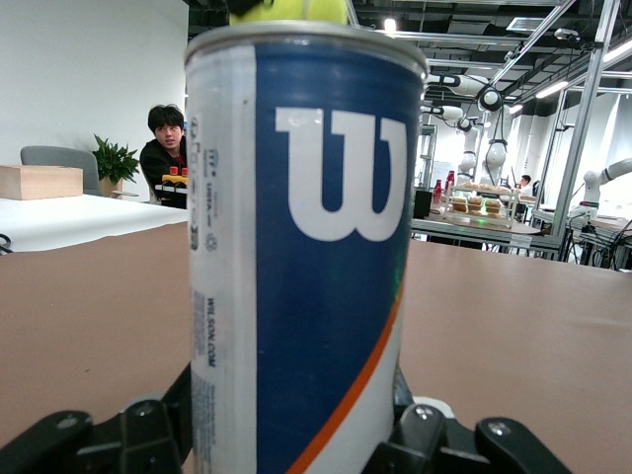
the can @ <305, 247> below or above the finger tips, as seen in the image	above
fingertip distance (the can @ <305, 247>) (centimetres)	10
